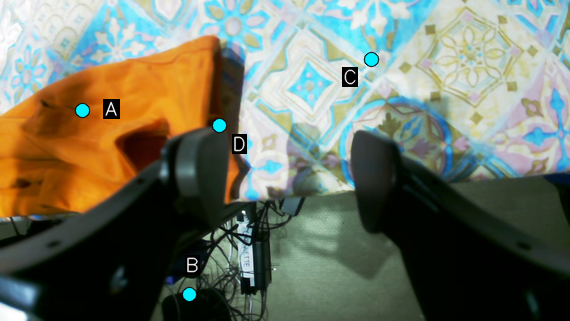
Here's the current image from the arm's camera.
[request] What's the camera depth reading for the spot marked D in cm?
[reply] It's about 21.1 centimetres away.
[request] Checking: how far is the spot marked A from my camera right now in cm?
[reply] Maybe 21.2 centimetres.
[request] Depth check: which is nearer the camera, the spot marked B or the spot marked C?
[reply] That's the spot marked C.
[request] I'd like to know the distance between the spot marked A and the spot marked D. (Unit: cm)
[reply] Around 12.2 centimetres, point to point.
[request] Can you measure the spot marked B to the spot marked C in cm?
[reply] Close to 100.5 centimetres.
